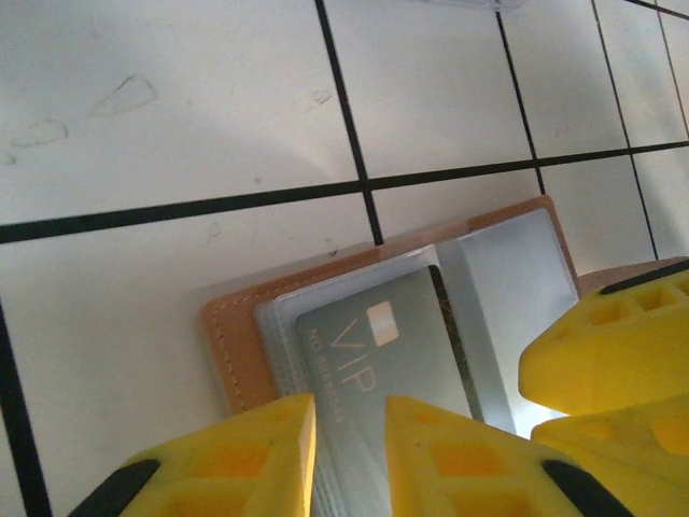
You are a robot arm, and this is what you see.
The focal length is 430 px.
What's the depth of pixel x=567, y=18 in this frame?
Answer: About 228mm.
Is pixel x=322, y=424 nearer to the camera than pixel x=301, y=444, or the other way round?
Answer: pixel x=301, y=444
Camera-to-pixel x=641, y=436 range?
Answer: I'd estimate 85mm.
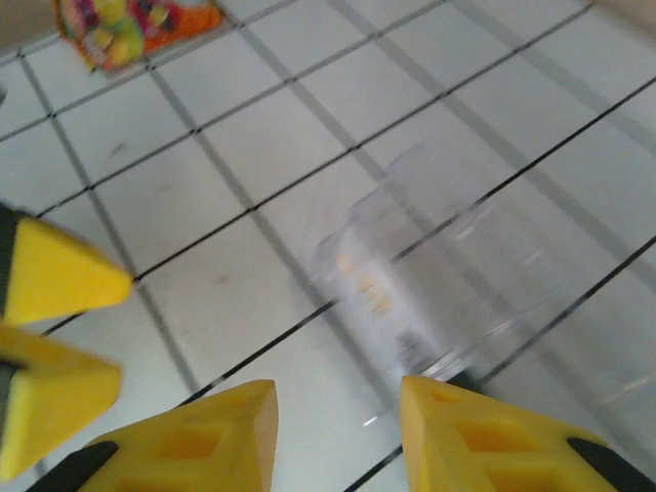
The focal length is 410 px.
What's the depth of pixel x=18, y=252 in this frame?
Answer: About 201mm.
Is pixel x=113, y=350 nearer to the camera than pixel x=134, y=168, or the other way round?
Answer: pixel x=113, y=350
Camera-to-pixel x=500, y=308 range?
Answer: I'd estimate 278mm.
